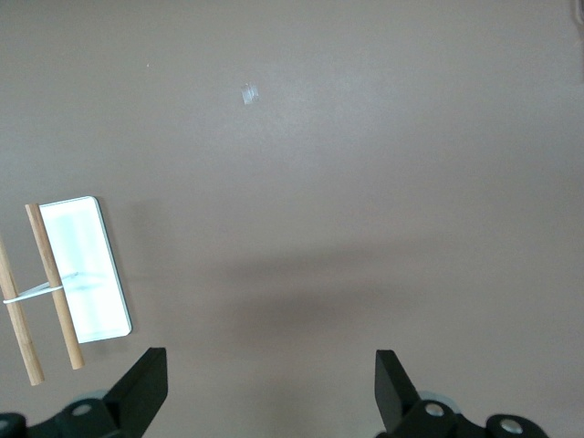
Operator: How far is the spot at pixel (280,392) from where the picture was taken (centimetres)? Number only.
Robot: 61.3
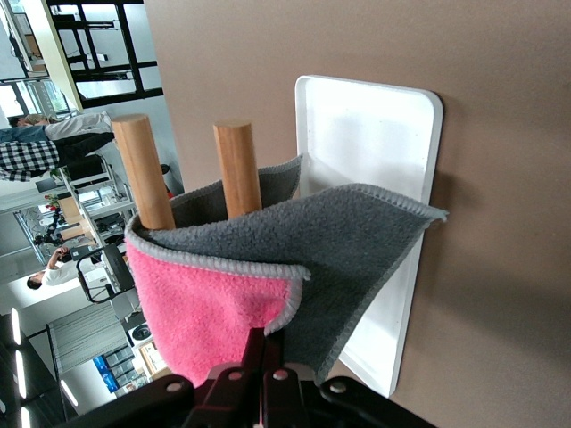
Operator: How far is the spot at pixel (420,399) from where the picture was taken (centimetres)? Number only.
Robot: 26.0
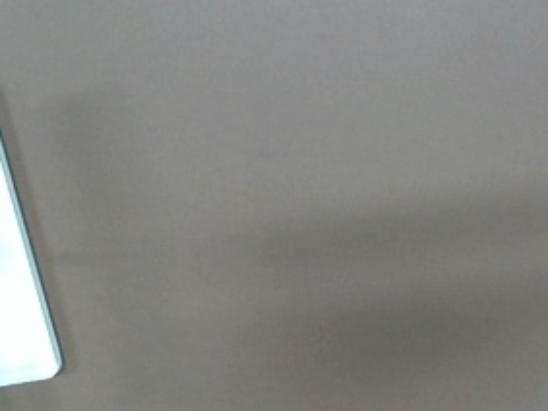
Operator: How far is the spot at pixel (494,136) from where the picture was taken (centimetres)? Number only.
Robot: 53.9
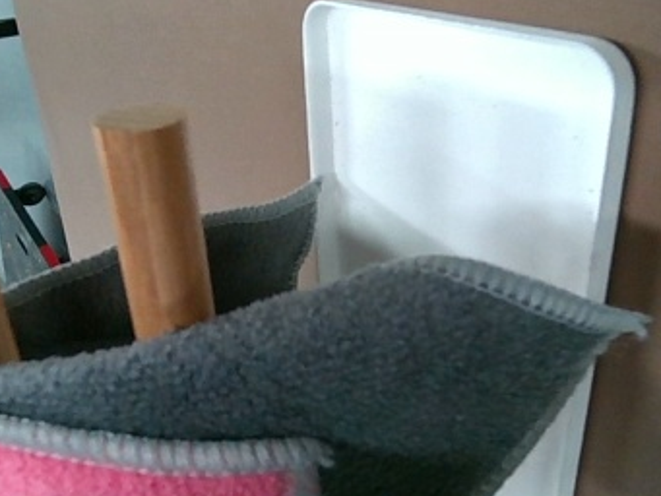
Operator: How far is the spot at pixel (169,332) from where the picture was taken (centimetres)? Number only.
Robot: 13.2
